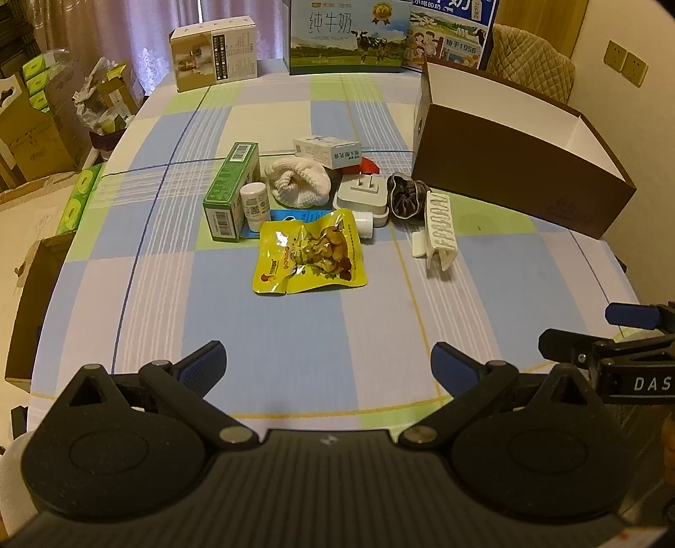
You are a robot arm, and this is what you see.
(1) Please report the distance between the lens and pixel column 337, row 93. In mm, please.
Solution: About 553 mm
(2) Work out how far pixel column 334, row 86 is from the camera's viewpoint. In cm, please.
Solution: About 57.4 cm
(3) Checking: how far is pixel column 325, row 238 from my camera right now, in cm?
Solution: About 30.0 cm
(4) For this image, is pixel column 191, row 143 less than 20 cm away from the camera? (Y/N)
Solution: N
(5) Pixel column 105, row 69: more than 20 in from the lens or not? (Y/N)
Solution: Y
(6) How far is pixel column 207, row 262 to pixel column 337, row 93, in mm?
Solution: About 440 mm
